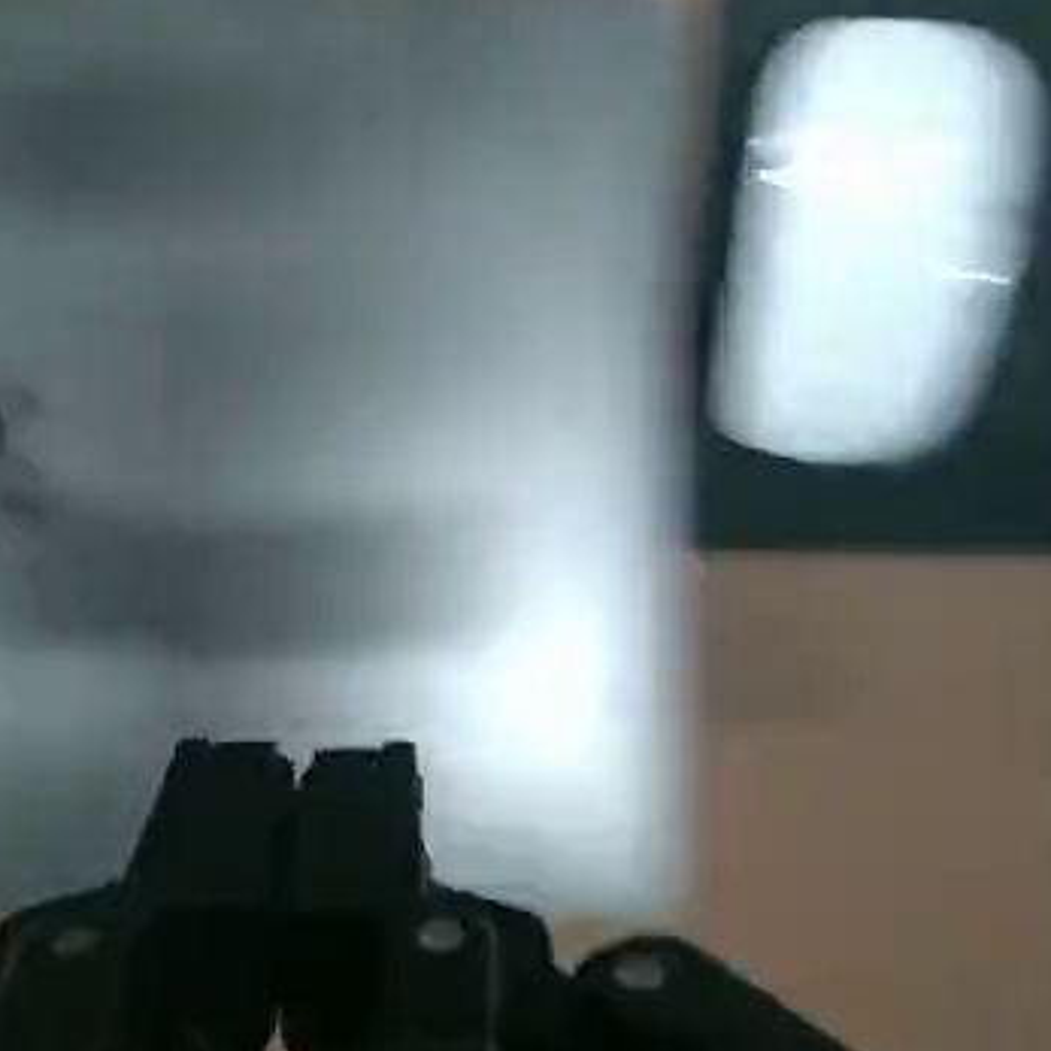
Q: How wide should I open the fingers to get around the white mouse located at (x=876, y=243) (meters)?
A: The white mouse located at (x=876, y=243): about 0.078 meters.
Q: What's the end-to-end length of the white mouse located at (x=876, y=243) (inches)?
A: I'd say 4.5 inches.
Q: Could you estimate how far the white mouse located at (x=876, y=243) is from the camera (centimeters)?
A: 29.5 centimeters or so.
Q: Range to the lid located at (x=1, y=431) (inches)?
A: The depth is 10.4 inches.
